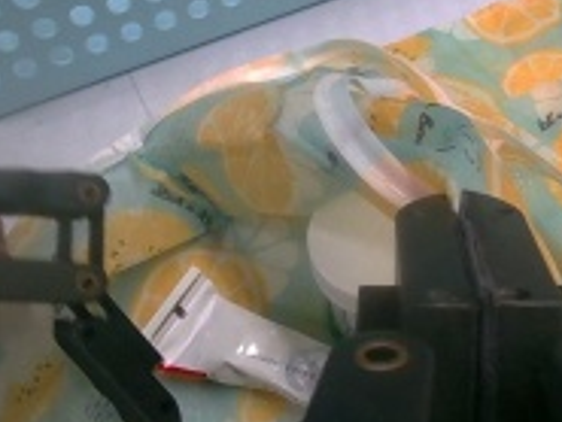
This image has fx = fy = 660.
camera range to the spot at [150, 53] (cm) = 30.9
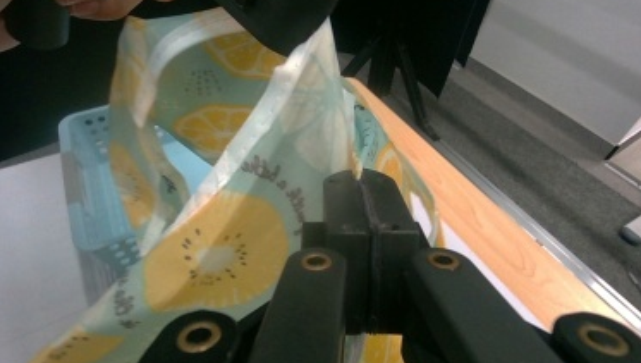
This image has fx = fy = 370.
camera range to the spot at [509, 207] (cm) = 130.1
